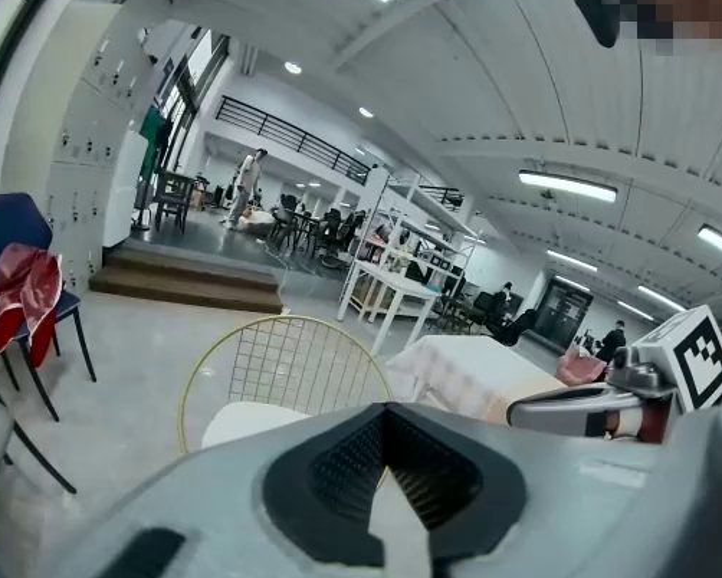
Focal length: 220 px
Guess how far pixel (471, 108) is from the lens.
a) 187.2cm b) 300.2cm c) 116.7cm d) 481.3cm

a) 187.2cm

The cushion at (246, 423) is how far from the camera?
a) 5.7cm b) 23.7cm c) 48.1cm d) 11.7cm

c) 48.1cm

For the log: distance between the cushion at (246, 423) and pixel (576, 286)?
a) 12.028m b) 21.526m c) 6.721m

c) 6.721m

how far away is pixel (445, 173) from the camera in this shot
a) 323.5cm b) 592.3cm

a) 323.5cm

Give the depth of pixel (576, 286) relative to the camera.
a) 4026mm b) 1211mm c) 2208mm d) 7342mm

a) 4026mm

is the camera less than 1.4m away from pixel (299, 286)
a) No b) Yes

a) No

